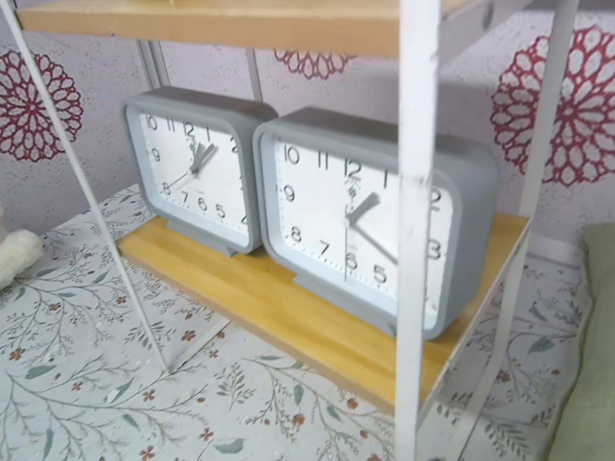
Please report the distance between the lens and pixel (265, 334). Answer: 27.6 cm
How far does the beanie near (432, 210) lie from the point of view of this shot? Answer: beanie not visible
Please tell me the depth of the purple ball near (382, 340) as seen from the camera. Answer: purple ball not visible
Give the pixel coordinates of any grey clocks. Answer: (329, 219)
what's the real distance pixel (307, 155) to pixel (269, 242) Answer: 7.5 cm
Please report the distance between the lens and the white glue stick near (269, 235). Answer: not in frame
